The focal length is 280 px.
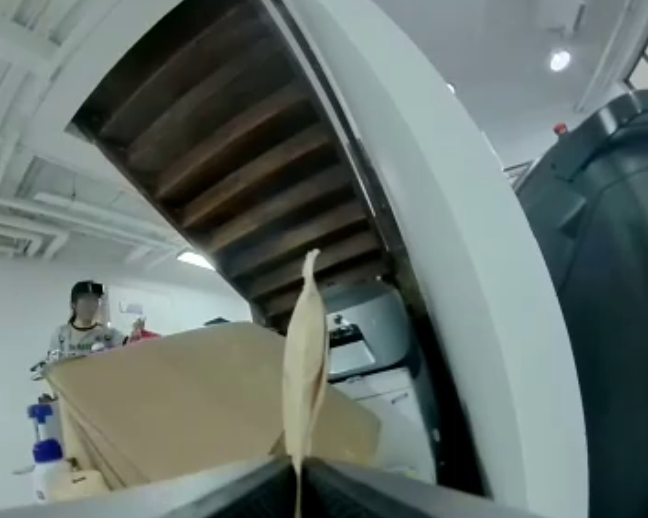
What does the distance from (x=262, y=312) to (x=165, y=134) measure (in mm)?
1622

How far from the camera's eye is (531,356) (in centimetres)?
28.9

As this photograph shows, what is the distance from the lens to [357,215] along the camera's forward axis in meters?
1.903

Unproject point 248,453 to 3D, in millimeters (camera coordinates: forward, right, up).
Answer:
(254, -86, -217)

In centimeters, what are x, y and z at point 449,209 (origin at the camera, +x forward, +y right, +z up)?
(37.6, 17.2, 7.3)

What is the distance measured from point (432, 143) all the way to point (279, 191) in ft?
5.135

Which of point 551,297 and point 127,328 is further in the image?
point 127,328

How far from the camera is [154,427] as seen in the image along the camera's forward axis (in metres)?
0.222

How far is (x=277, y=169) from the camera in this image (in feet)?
5.497

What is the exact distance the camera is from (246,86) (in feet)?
4.639

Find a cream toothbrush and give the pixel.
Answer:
(302,354)

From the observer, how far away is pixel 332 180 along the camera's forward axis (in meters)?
1.765

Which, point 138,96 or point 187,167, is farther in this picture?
point 187,167

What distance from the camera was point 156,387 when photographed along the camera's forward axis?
0.929ft

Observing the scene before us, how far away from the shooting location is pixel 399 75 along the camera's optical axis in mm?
454

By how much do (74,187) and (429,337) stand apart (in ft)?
9.543

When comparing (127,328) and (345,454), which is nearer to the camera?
(345,454)

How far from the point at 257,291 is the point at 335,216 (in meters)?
0.939
